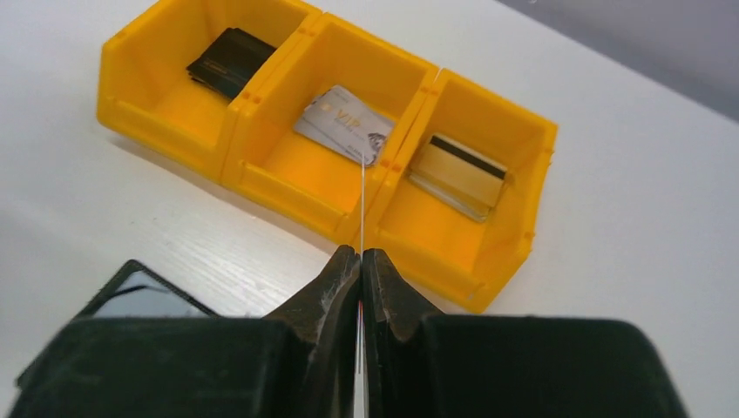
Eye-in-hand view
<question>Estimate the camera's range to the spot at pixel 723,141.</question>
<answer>About 49.1 cm</answer>
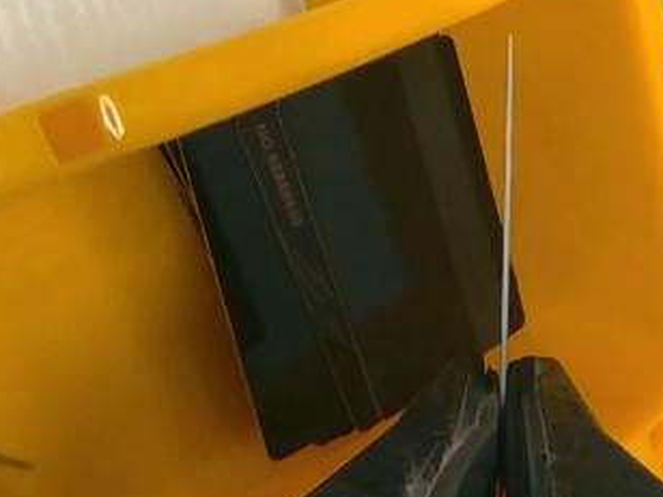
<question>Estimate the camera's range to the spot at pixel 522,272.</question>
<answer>About 25.2 cm</answer>
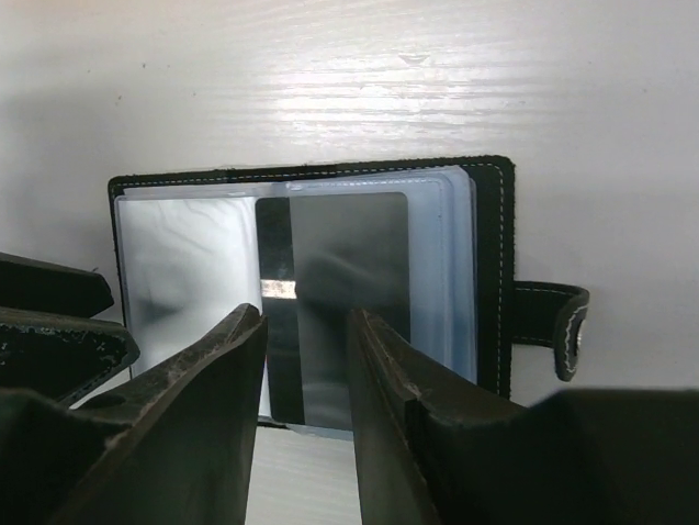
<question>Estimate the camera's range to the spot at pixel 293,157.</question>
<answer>About 17.4 cm</answer>
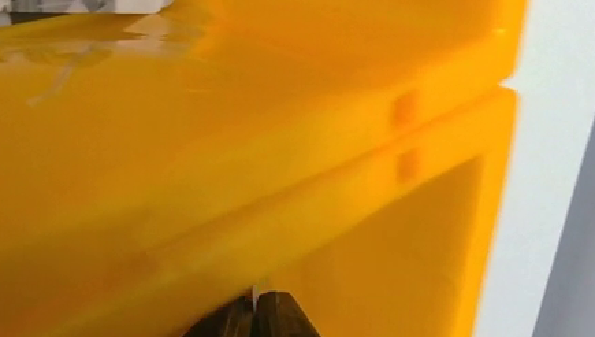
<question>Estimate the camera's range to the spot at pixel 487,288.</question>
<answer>About 35.0 cm</answer>
